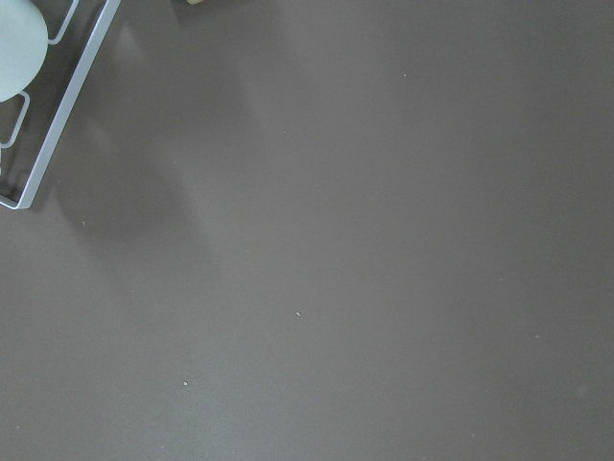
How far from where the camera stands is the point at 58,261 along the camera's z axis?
360mm

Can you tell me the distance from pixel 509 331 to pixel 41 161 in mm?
390

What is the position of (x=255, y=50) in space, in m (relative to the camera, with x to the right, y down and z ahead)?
(-0.039, -0.138, 0.338)

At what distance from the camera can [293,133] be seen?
0.343 metres

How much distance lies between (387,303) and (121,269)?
8.42 inches

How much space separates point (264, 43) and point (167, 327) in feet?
0.770

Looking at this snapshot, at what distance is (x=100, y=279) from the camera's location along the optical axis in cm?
36.0

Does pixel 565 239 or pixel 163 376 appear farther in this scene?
pixel 163 376

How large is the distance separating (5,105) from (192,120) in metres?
0.145

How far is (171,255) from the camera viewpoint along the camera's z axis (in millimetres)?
356

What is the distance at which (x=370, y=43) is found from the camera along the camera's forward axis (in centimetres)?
33.4

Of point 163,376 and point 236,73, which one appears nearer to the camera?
point 236,73

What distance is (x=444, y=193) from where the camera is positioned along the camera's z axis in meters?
0.343

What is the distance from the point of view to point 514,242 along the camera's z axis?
34.4 cm

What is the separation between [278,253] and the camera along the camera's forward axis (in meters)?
0.352

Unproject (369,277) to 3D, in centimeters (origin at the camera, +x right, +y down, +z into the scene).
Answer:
(4.9, 3.4, 35.1)

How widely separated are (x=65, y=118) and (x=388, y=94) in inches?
9.83

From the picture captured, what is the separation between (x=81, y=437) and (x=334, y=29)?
1.271 feet

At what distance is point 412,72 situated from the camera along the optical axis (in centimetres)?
33.5

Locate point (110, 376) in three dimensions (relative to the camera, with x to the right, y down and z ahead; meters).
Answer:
(-0.162, 0.118, 0.367)
